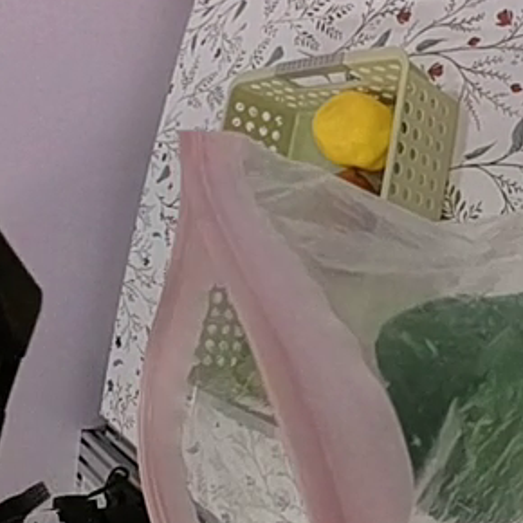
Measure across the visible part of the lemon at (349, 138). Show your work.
Real size ≈ 6.1 cm
Edges: (345, 167), (357, 92)
Size in pixels = sqrt((357 - 345)^2 + (167 - 92)^2) = 76 px
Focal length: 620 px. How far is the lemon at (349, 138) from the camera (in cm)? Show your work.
Distance = focal length * real size / size in pixels = 620 * 6.1 / 76 = 49.8 cm
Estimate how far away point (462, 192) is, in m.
0.45
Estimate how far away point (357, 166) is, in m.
0.48
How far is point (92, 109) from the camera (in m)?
0.77
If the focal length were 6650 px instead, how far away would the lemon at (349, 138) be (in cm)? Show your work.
Distance = focal length * real size / size in pixels = 6650 * 6.1 / 76 = 533.8 cm
